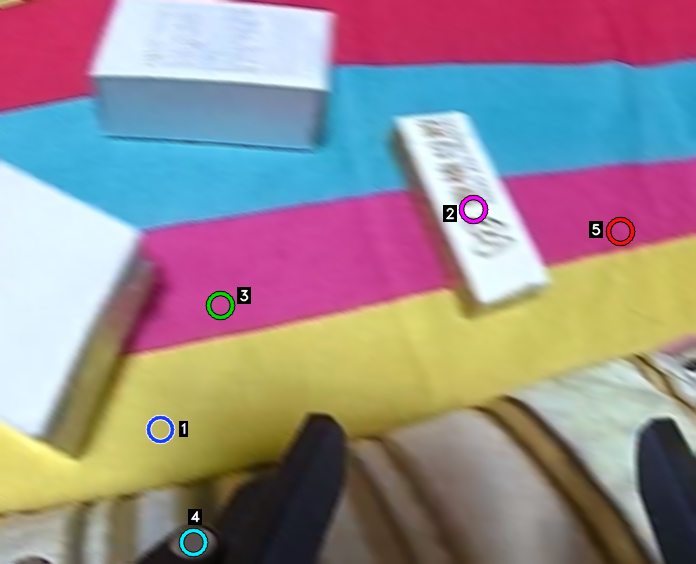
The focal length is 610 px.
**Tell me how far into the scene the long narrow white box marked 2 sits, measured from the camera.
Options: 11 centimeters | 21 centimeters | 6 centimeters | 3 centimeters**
21 centimeters

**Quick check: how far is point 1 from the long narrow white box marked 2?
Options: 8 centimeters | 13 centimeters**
13 centimeters

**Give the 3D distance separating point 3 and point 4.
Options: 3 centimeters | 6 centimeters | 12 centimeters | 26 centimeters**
12 centimeters

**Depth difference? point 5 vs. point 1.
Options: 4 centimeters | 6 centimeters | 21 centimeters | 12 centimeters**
6 centimeters

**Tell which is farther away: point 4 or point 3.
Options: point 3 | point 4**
point 3

